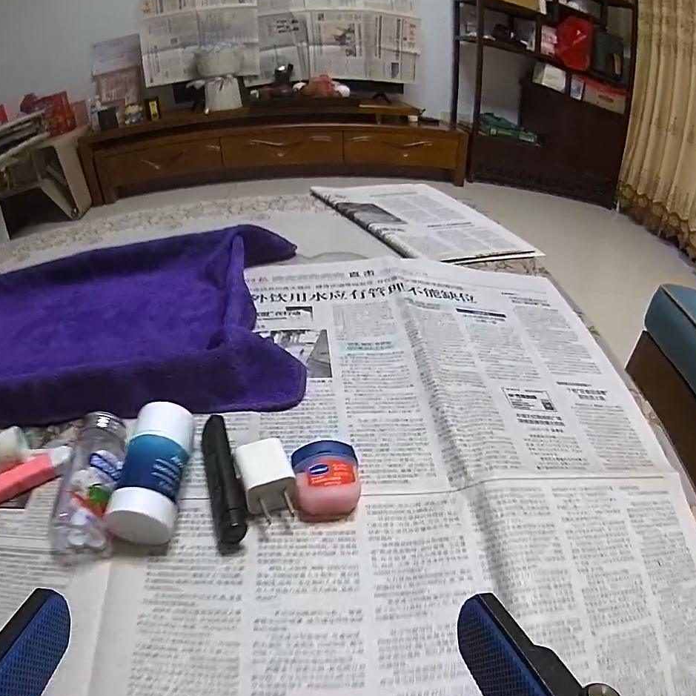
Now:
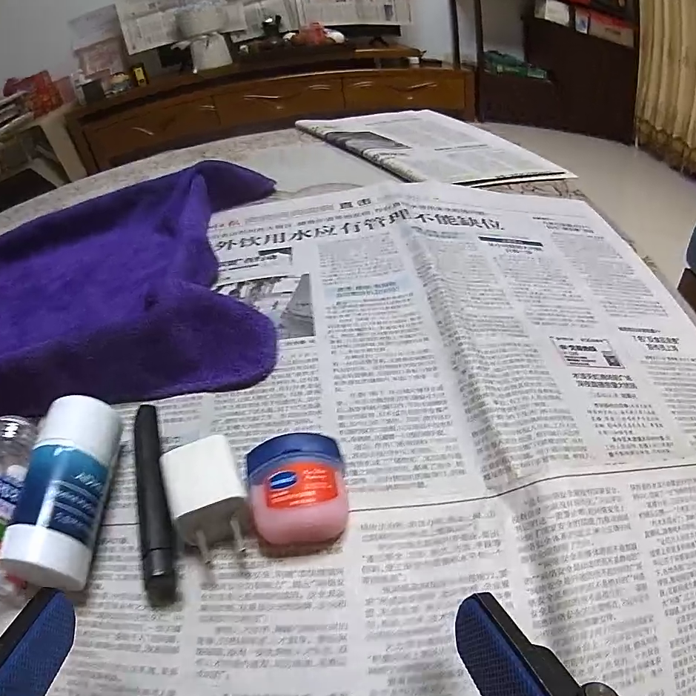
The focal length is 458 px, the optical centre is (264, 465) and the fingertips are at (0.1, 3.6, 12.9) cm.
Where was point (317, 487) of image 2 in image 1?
[342, 475]
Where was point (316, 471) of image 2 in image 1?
[341, 465]
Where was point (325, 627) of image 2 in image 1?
[345, 567]
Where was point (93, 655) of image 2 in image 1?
[174, 589]
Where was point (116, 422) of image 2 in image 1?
[193, 426]
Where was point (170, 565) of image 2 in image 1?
[243, 520]
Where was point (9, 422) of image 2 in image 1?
[101, 416]
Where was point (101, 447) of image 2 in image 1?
[186, 440]
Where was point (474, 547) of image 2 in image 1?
[441, 521]
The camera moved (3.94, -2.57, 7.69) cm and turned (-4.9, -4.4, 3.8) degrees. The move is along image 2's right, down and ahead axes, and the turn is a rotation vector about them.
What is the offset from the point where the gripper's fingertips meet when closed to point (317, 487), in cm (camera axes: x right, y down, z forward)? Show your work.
In image 1: (342, 475)
Lens distortion: small
Without the rotation = (342, 475) rotated by (4.9, 4.4, -3.8) degrees = (378, 429)
Shift in x = 378 - 317 = 61 px
Pixels from centre = 378 - 264 = 114 px
Depth = (focal length * move right - pixels from centre * move ahead) / shift = (458 * 3.94 - 114 * 7.69) / 61 = (1804.52 - 876.66) / 61 = 927.86 / 61 = 15.2 cm
Right of the camera = (x - centre x) * depth / focal length = (317 - 264) * 15.2 / 458 = 1.8 cm
Down from the camera = (y - centre y) * depth / focal length = (487 - 465) * 15.2 / 458 = 0.7 cm
From the fingertips = (right, down, depth) - fingertips = (1.8, 0.7, 15.2) - (0.1, 3.6, 12.9) = (1.7, -2.9, 2.3) cm
Between the fingers? no
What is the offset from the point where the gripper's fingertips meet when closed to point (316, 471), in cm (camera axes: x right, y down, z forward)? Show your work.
In image 1: (341, 465)
Lens distortion: small
Without the rotation = (341, 465) rotated by (4.9, 4.4, -3.8) degrees = (377, 419)
Shift in x = 377 - 316 = 61 px
Pixels from centre = 377 - 264 = 113 px
Depth = (focal length * move right - pixels from centre * move ahead) / shift = (458 * 3.94 - 113 * 7.69) / 61 = (1804.52 - 868.97) / 61 = 935.55 / 61 = 15.3 cm
Right of the camera = (x - centre x) * depth / focal length = (316 - 264) * 15.3 / 458 = 1.7 cm
Down from the camera = (y - centre y) * depth / focal length = (471 - 465) * 15.3 / 458 = 0.2 cm
From the fingertips = (right, down, depth) - fingertips = (1.7, 0.2, 15.3) - (0.1, 3.6, 12.9) = (1.6, -3.4, 2.4) cm
Between the fingers? no
